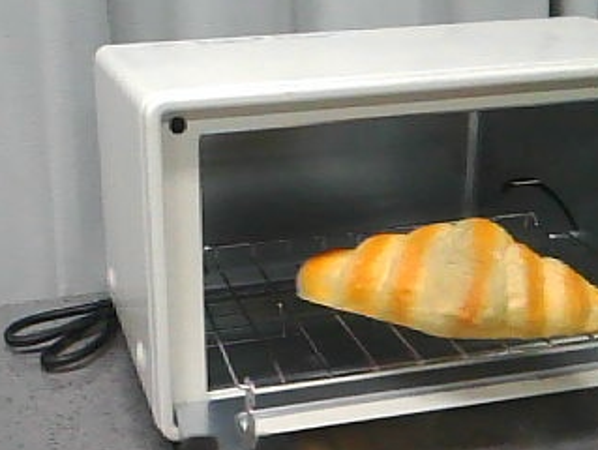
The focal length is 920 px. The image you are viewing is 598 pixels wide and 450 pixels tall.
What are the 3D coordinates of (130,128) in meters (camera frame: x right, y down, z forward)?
(-0.083, -0.047, 0.447)

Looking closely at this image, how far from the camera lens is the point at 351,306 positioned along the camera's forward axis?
1.560ft

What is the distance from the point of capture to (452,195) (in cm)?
70.3

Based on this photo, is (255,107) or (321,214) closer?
(255,107)

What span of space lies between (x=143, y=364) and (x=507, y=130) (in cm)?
32.3

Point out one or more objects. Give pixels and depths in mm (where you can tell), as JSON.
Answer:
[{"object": "oven", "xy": [139, 222], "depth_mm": 452}, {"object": "black cord", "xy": [57, 336]}]

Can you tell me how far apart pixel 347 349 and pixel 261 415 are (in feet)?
0.32

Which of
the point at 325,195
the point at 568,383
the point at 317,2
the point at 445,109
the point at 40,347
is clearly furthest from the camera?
the point at 317,2

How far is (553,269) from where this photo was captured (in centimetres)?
46.5

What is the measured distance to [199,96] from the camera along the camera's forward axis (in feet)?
1.35

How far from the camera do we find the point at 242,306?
63.0 cm

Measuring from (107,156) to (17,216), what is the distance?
0.17 meters

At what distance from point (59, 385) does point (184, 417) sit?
150mm

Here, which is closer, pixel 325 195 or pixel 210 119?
pixel 210 119

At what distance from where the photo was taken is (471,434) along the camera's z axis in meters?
0.51

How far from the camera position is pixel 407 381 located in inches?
19.27

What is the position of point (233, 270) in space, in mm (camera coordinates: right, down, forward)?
(-45, 32, 629)

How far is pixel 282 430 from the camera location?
1.482 feet
